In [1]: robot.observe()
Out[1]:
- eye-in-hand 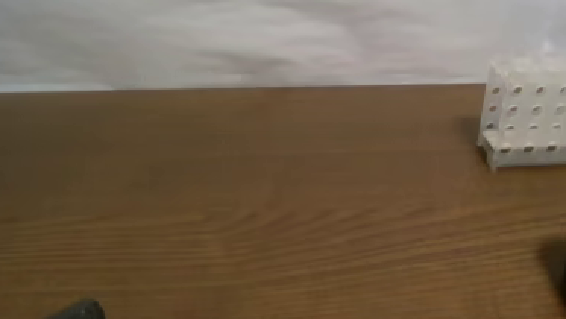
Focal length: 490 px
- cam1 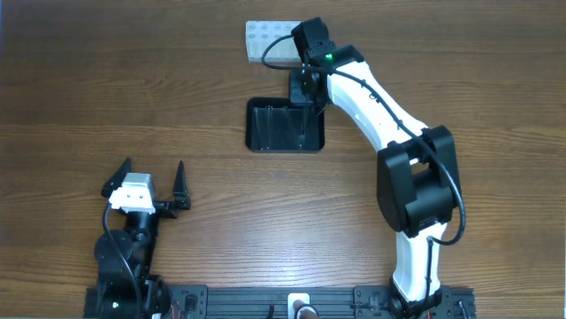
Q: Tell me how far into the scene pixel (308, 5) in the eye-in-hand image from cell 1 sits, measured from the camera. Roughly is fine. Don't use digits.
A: Five hundred seventy-seven millimetres.
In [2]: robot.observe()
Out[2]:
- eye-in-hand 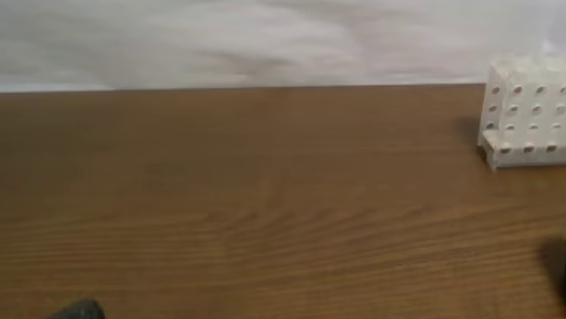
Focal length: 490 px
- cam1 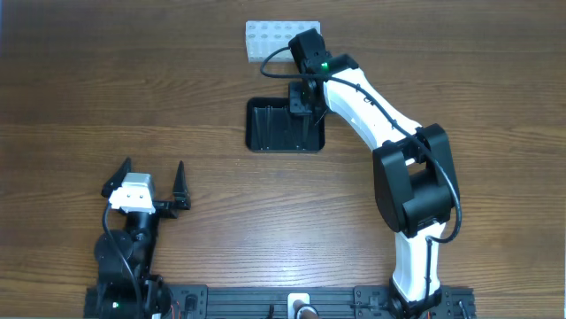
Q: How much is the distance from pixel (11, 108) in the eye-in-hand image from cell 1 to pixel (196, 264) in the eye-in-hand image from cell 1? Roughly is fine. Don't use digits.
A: Three hundred ninety millimetres.
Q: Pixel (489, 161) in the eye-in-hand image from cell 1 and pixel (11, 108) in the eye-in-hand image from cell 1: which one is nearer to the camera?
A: Pixel (489, 161) in the eye-in-hand image from cell 1.
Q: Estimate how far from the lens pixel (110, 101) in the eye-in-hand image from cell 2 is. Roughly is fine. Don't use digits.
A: Six hundred twenty-nine millimetres.
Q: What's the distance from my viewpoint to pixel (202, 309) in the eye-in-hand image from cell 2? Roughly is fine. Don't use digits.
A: Three hundred thirty-two millimetres.
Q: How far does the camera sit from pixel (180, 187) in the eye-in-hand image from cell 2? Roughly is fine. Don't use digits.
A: Four hundred fifty-eight millimetres.
